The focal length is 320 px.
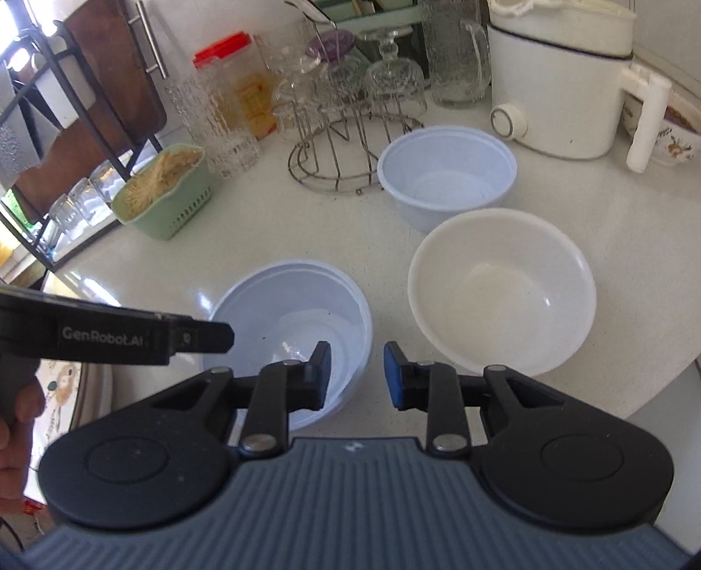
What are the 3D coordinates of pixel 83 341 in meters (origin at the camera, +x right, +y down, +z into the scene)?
(-0.098, 0.026, 0.083)

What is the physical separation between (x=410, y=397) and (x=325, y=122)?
35.4cm

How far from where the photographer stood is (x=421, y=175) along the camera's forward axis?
310 millimetres

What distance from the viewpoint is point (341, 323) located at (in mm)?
204

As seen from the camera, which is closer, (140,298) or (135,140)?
(140,298)

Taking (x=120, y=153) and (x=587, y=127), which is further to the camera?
(x=120, y=153)

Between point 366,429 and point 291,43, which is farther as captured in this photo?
point 291,43

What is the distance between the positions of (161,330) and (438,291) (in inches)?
6.67

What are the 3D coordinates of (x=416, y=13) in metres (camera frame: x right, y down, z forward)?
(0.085, -0.354, 0.342)

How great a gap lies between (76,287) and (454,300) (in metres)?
0.53

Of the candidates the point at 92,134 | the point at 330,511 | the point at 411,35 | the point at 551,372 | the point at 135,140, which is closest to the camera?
the point at 330,511

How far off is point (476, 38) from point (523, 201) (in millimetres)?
196

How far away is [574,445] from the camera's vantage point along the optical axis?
46 millimetres

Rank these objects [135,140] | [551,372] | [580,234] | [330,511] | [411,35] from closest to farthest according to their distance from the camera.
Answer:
[330,511]
[551,372]
[580,234]
[411,35]
[135,140]

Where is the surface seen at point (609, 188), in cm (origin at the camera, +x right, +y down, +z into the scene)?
(26.7, -8.5, 25.6)

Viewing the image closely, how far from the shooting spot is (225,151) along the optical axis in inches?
14.77

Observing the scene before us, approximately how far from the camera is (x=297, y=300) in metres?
0.21

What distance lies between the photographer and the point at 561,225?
0.807 feet

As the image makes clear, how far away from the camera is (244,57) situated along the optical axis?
366mm

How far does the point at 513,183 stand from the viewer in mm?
223

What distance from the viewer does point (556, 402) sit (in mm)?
64

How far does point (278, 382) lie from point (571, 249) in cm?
19.3

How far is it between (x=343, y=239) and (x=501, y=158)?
0.532 ft
